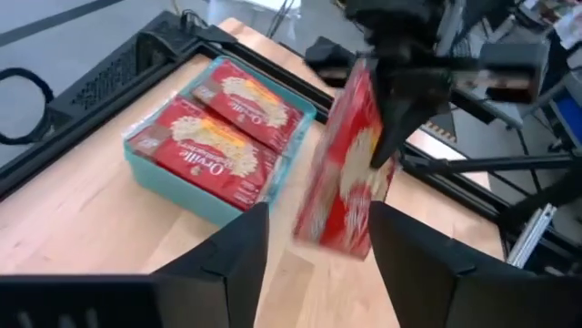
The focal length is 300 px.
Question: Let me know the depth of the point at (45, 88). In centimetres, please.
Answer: 113.2cm or so.

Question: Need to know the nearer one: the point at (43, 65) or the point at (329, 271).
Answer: It's the point at (329, 271).

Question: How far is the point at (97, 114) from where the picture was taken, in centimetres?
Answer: Looks like 39.1cm.

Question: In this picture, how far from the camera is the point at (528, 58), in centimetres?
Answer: It's roughly 17.8cm from the lens.

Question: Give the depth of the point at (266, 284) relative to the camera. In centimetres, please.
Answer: Roughly 36.2cm.

